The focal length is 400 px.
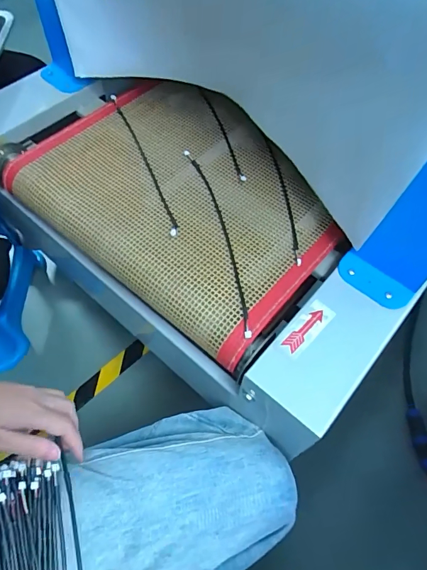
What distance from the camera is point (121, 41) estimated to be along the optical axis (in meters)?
0.555

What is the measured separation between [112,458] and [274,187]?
36.9 centimetres

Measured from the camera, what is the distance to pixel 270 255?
46.3cm

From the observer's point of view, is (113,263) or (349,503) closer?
(113,263)

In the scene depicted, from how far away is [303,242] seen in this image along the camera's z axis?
1.574ft

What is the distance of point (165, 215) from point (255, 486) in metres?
0.309

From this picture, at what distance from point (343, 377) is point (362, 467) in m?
0.739

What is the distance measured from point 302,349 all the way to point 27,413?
25.4cm

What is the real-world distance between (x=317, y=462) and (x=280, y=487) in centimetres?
71.7

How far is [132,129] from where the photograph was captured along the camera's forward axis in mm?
567

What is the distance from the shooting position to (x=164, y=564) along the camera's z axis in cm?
36.6

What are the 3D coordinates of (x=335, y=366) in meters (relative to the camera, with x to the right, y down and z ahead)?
(0.117, 0.078, 0.390)

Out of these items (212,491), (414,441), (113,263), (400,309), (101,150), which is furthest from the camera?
(414,441)

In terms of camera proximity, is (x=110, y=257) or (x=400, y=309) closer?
(x=400, y=309)

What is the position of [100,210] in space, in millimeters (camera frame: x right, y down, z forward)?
(-140, -92, 493)

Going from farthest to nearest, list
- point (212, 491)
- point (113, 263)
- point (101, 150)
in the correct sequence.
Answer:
point (101, 150), point (113, 263), point (212, 491)

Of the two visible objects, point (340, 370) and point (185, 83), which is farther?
point (185, 83)

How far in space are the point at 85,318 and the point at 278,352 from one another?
80.7 centimetres

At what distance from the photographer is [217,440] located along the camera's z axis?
0.428 m

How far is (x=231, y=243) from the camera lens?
0.468 meters

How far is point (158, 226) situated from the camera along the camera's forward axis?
0.475 m

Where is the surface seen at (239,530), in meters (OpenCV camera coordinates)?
(0.025, 0.231, 0.383)

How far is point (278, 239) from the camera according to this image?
47.8 cm
